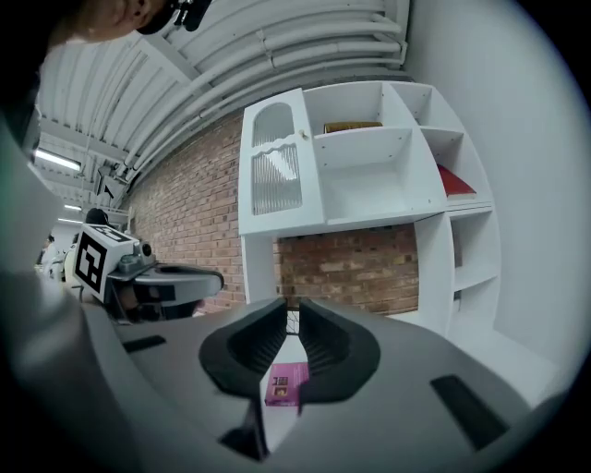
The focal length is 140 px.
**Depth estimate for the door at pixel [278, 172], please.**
18.4 in

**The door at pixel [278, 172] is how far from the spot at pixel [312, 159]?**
5.0 in

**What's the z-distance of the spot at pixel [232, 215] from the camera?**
34.7 in

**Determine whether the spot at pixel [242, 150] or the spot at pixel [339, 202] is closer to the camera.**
the spot at pixel [242, 150]

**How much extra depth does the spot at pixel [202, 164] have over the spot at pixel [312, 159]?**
24.2 in

